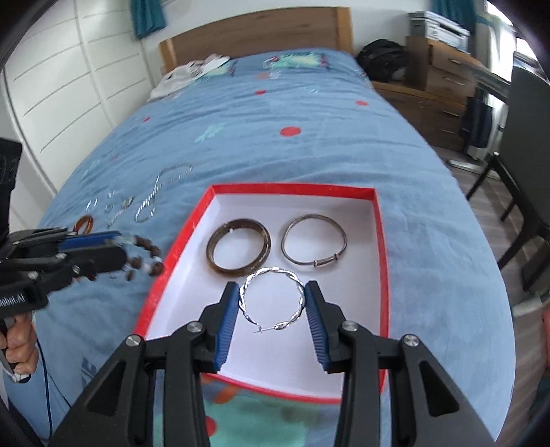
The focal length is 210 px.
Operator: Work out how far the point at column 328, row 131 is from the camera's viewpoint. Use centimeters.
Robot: About 38.3cm.
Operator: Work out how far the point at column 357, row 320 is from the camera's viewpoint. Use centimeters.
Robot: About 16.3cm.
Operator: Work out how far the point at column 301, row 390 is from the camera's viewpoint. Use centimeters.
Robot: About 13.4cm.
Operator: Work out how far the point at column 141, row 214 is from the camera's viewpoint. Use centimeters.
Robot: About 29.9cm.
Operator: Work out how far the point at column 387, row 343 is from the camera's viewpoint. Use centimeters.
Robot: About 6.7cm.
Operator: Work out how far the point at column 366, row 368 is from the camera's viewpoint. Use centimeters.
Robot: About 5.3cm.
